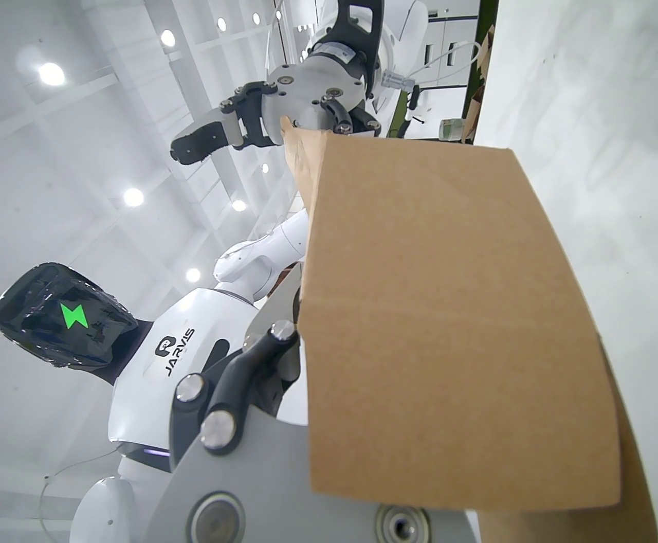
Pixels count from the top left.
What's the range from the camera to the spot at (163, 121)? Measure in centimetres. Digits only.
346.3
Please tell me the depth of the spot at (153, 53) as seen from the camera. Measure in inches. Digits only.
124.1
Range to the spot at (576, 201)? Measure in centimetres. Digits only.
23.3
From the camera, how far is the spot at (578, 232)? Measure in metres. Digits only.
0.232
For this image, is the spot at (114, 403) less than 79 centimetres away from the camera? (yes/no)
yes
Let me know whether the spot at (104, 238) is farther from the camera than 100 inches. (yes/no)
yes
